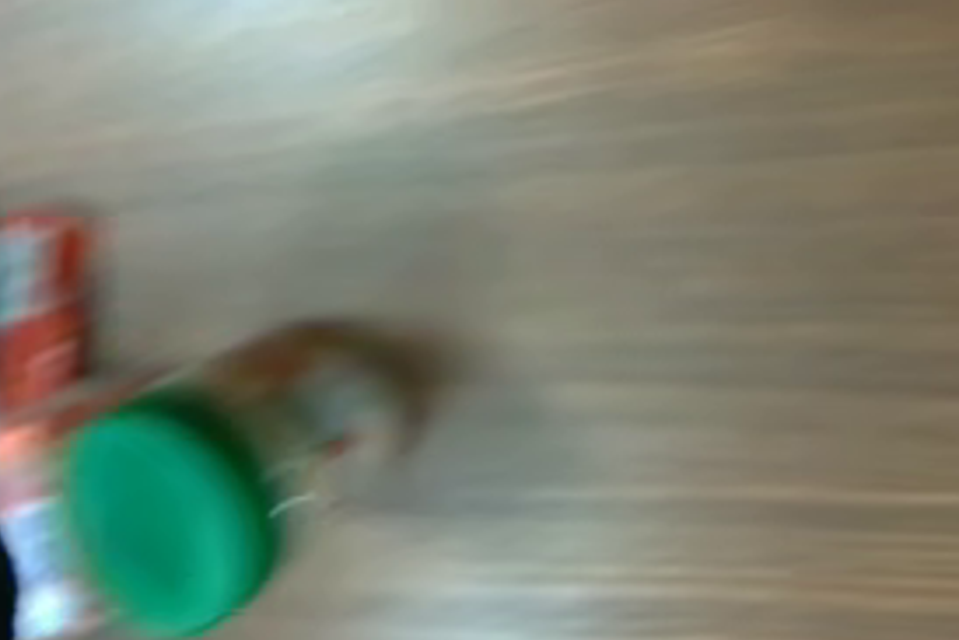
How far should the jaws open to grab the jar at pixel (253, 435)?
About 2.2 inches across.
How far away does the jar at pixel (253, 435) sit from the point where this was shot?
Depth: 11.9 inches.
